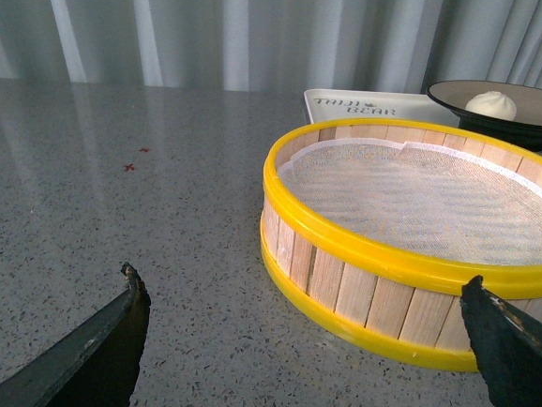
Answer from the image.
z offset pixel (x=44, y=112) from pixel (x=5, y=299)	13 in
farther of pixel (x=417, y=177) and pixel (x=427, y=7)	pixel (x=427, y=7)
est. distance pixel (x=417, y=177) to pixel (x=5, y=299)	13 in
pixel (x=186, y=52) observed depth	27 in
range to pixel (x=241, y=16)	25 in
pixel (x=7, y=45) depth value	26 in
